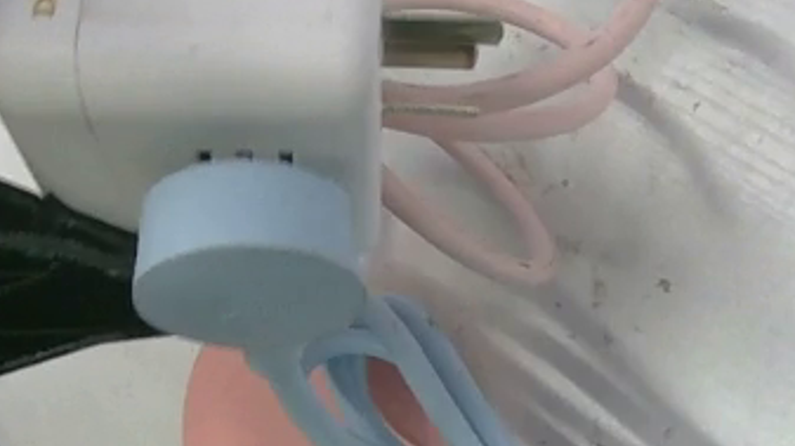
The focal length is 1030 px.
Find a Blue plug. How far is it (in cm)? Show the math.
Pixel: (255, 258)
Edge pixels: (137, 242), (352, 268)
Size in pixels = sqrt((352 - 137)^2 + (268 - 242)^2) = 217 px
Physical size: about 3.3 cm
Depth = focal length * physical size / size in pixels = 1030 * 3.3 / 217 = 15.7 cm
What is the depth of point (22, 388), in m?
0.44
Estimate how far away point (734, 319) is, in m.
0.28
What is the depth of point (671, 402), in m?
0.29
